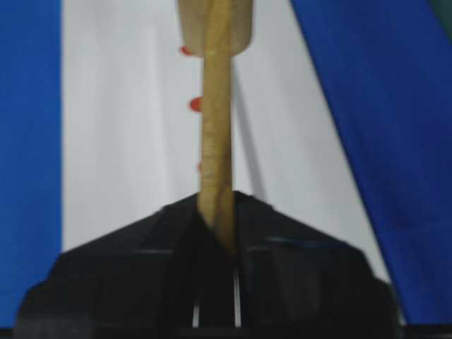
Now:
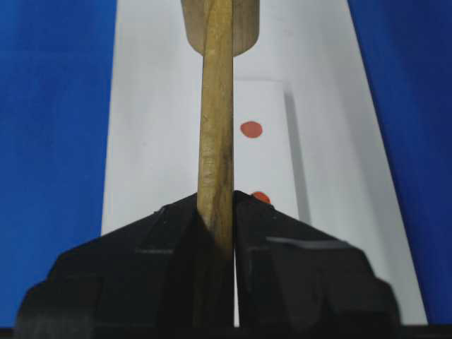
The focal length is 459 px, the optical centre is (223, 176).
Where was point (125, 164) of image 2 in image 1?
[80, 95]
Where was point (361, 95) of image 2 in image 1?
[286, 25]
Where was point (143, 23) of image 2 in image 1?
out of view
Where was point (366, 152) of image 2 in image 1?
[293, 68]
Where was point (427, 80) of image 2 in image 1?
[343, 9]
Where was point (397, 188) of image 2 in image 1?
[323, 93]
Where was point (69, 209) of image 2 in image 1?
[33, 134]
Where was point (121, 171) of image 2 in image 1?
[77, 100]
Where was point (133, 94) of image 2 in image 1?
[84, 41]
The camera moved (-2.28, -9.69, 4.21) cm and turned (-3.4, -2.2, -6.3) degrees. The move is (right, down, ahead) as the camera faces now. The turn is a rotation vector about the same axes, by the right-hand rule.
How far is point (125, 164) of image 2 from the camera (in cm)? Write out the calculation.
In image 1: (80, 95)
Lens distortion: small
Corrected for the turn = (80, 95) rotated by (3.4, 2.2, 6.3) degrees = (109, 53)
Parallax in y = 53 − 164 = -111 px
Pixels from centre = 53 − 176 = -123 px
Depth = (focal length × move down − pixels from centre × move ahead) ÷ parallax = (459 × (-9.69) − (-123) × 4.21) ÷ (-111) = (-4447.71 − (-517.83)) ÷ (-111) = -3929.88 ÷ (-111) = 35.4 cm
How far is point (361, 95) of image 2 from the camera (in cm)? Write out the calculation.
In image 1: (286, 25)
Lens distortion: small
Corrected for the turn = (286, 25) rotated by (3.4, 2.2, 6.3) degrees = (324, 2)
Parallax in y = 2 − 95 = -93 px
Pixels from centre = 2 − 176 = -174 px
Depth = (focal length × move down − pixels from centre × move ahead) ÷ parallax = (459 × (-9.69) − (-174) × 4.21) ÷ (-93) = (-4447.71 − (-732.54)) ÷ (-93) = -3715.17 ÷ (-93) = 39.9 cm
